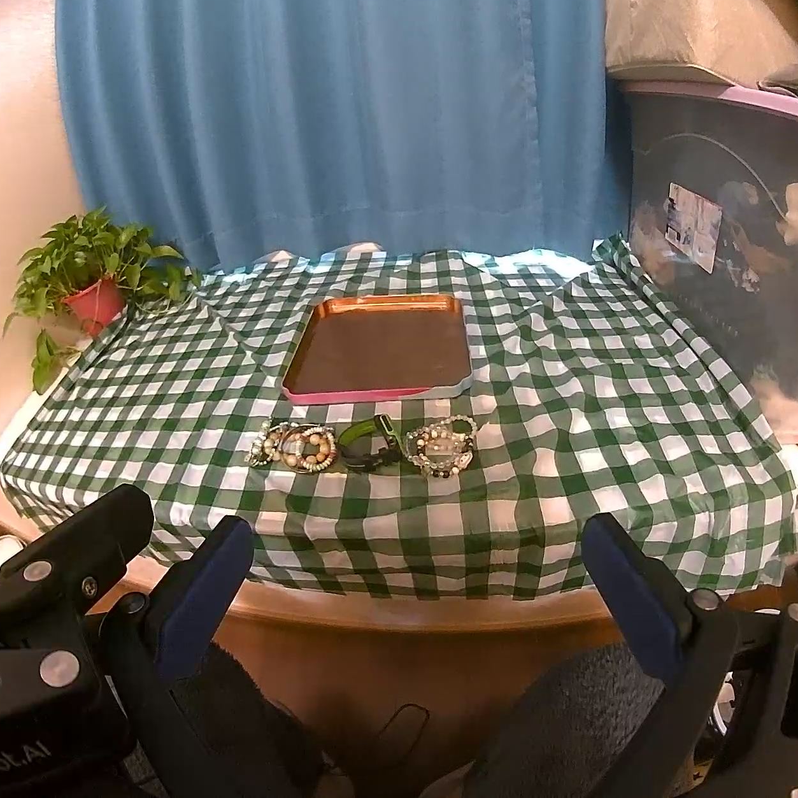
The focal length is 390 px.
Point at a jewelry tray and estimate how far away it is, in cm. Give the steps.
Location: (377, 348)
Endpoints: (294, 353), (467, 343)
Span in pixels = √((467 − 294)² + (353 − 343)²) = 173 px
Real span ≈ 25.9 cm
Depth = focal length × real span ÷ span in pixels = 390 × 25.9 ÷ 173 = 58.4 cm
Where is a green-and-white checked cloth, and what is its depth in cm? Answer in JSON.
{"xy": [597, 399], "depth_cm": 46.3}
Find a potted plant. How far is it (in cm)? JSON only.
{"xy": [94, 264], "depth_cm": 58.5}
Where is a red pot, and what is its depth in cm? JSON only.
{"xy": [98, 304], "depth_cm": 61.5}
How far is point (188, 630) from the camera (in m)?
0.068
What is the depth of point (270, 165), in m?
0.689
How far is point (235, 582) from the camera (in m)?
0.095
